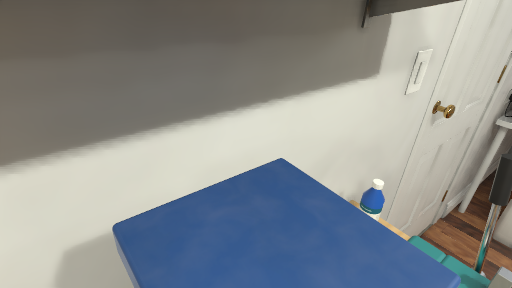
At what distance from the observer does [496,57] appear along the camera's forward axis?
1372 millimetres

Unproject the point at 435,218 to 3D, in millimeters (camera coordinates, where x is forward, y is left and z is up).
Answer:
(2017, -1219, -506)

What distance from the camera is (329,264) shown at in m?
0.29

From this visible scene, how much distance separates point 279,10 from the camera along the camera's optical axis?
47.5 cm

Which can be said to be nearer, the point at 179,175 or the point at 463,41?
the point at 179,175

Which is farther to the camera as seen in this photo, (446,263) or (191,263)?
(446,263)

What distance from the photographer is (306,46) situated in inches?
21.56

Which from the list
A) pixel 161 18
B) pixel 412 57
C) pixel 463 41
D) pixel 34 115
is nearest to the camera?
pixel 34 115

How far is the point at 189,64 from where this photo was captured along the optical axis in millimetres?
418

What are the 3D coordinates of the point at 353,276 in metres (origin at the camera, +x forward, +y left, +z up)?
(0.277, -0.091, -0.124)

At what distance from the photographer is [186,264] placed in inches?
10.96

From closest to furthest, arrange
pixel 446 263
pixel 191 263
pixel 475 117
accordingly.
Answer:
pixel 191 263 → pixel 446 263 → pixel 475 117

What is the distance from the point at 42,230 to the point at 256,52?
1.294 ft

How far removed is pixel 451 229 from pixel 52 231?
2.31 m

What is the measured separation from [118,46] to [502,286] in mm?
627

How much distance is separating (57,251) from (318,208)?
36.3cm

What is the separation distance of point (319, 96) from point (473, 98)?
3.982 ft

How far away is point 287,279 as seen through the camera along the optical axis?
270 mm

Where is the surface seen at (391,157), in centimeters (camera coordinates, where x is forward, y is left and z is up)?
(104.2, -47.5, -4.7)

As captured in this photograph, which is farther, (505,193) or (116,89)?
(505,193)

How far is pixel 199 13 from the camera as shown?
1.299 feet

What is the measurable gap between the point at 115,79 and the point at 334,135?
20.87 inches

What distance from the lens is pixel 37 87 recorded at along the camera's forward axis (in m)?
0.32
